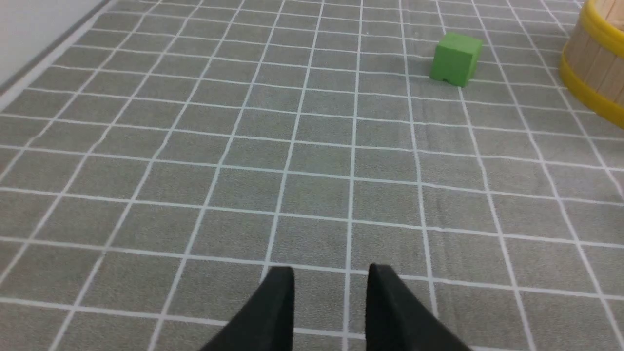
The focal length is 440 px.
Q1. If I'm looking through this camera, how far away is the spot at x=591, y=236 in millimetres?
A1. 286 mm.

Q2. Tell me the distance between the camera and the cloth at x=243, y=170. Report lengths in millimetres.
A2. 321 mm.

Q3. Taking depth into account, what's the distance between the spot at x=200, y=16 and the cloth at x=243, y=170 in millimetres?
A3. 282 mm.

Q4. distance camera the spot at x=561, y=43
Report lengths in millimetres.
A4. 506 mm.

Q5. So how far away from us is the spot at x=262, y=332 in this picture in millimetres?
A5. 81 mm.

